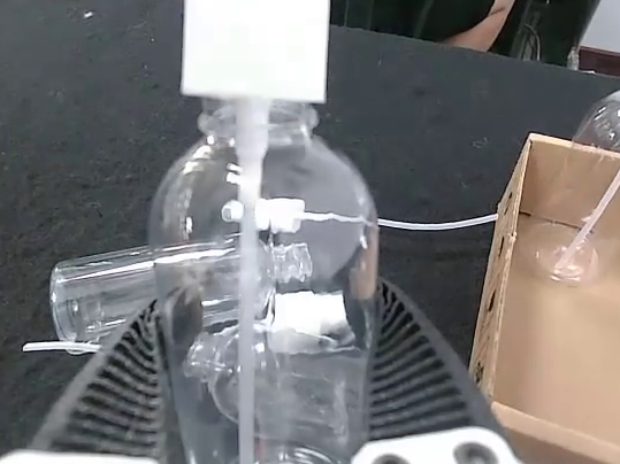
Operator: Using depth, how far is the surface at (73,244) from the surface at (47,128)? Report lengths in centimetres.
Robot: 11.6 centimeters
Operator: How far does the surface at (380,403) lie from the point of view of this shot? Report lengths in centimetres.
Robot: 9.4 centimeters
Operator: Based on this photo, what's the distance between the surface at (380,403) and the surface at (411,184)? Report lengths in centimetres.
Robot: 25.4 centimeters
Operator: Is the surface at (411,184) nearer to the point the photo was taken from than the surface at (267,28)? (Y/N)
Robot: N
